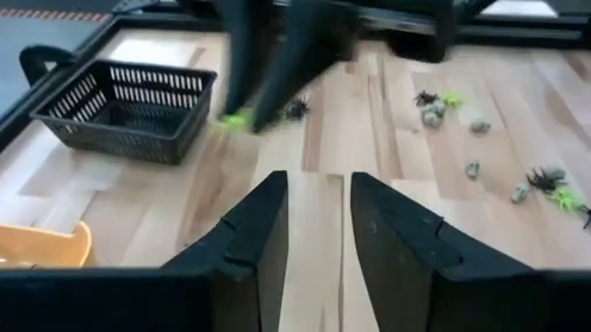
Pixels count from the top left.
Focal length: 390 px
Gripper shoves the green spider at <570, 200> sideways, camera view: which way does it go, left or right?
Right
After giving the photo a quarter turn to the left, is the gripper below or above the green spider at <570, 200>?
Below
